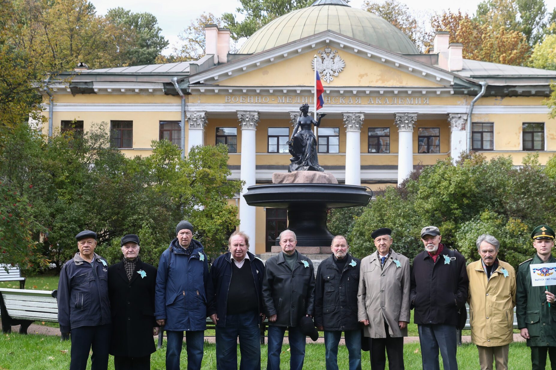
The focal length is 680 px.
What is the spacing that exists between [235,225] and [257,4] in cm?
3167

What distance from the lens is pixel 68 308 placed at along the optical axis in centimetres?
709

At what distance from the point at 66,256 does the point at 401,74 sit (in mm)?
19526

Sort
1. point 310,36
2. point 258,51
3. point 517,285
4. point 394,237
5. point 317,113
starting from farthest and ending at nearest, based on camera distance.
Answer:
point 258,51 > point 310,36 > point 394,237 > point 317,113 > point 517,285

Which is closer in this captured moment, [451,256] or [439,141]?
[451,256]

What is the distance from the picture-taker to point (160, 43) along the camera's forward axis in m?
56.3

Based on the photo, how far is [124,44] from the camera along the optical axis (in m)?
50.6

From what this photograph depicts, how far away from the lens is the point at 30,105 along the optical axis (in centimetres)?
2161

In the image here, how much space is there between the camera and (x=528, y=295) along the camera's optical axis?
268 inches

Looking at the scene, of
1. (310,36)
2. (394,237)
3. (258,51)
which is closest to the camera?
(394,237)

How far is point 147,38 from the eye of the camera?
55093mm

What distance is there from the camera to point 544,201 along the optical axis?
22.2 m

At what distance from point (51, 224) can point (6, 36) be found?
270 inches

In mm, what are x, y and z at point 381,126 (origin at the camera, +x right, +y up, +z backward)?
(5749, 3221, -37401)

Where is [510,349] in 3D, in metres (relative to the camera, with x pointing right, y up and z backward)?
(3.42, -2.43, -9.87)

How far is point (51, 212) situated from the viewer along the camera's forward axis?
24500 millimetres

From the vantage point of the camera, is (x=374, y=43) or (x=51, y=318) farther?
(x=374, y=43)

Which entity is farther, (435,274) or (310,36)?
(310,36)

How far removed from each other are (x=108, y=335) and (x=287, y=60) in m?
29.2

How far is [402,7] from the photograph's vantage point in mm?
52181

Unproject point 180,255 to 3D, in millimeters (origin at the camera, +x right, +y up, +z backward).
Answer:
(-1042, -766, -7363)

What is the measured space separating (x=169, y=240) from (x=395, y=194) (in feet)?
25.4

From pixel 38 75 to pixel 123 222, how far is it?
568cm
